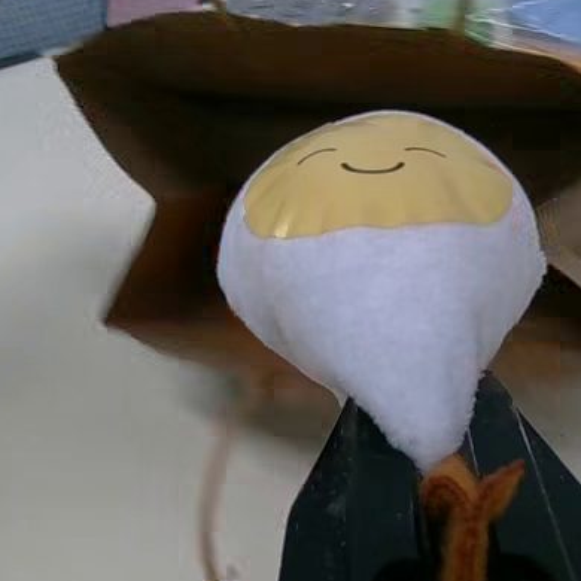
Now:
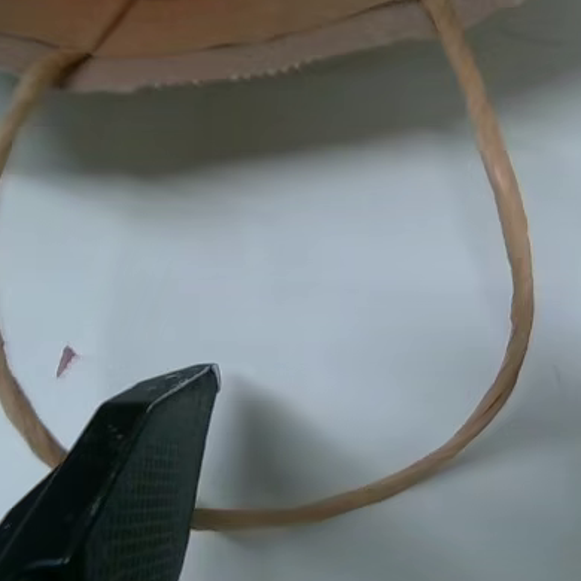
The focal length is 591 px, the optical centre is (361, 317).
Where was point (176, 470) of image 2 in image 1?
on the gripper
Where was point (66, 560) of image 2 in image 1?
on the gripper
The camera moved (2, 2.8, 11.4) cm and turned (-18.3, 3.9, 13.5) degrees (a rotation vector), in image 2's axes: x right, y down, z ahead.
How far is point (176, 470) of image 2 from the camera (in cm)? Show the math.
Match in image 1: it moves with the camera, so can't triangulate
Estimated depth ≈ 8.1 cm
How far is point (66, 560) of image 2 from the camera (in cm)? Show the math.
Match in image 1: it moves with the camera, so can't triangulate
Estimated depth ≈ 5.7 cm
